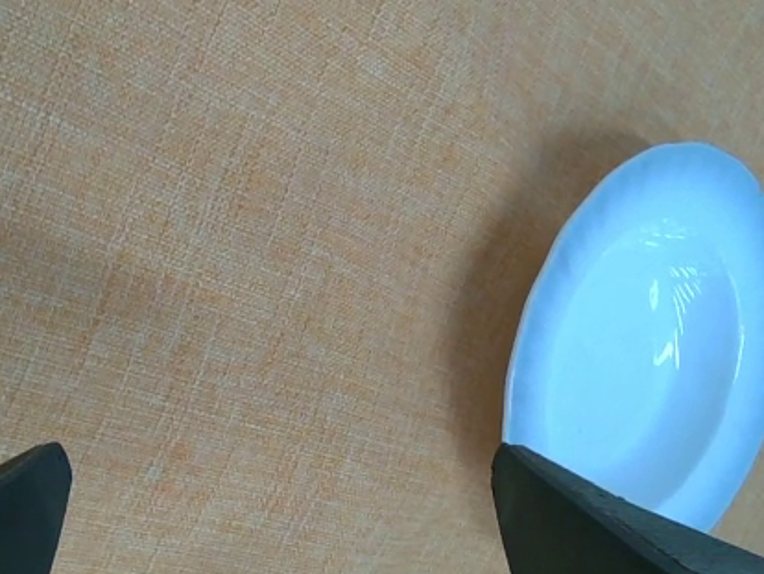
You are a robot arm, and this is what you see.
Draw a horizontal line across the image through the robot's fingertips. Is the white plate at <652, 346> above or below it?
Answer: above
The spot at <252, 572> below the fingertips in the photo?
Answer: yes
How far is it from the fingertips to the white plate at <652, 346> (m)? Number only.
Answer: 0.286
